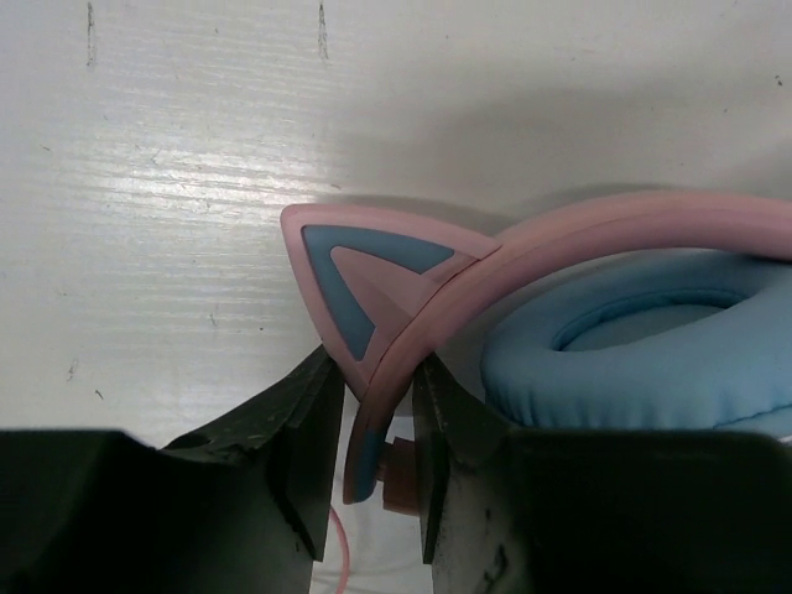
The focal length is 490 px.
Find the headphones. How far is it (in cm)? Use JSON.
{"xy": [677, 340], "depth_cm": 10.1}
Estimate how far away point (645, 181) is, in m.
0.155
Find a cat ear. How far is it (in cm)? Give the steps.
Pixel: (369, 265)
Endpoints: (303, 204), (419, 311)
Size in pixels = √((419 − 303)² + (311 − 204)²) = 158 px
Physical size ≈ 3.7 cm
Depth = focal length × physical size ÷ size in pixels = 490 × 3.7 ÷ 158 = 11.5 cm
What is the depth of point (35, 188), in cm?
14.6
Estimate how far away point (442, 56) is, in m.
0.143
